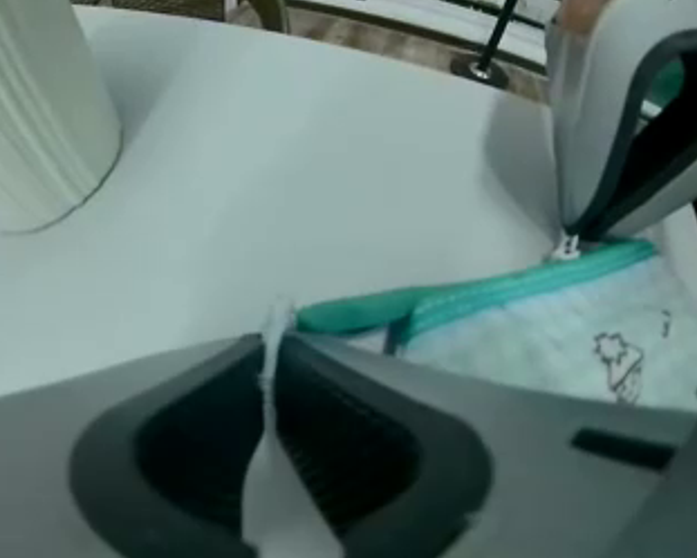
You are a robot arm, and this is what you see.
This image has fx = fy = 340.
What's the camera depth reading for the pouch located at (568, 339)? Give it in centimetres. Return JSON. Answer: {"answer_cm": 10.5}
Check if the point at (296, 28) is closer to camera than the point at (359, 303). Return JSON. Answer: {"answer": false}
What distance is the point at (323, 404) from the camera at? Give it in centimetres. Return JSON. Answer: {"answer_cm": 9.2}
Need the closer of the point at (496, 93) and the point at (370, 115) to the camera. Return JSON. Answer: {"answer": "point at (370, 115)"}
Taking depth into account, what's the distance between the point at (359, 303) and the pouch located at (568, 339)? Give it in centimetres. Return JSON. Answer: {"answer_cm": 6.9}
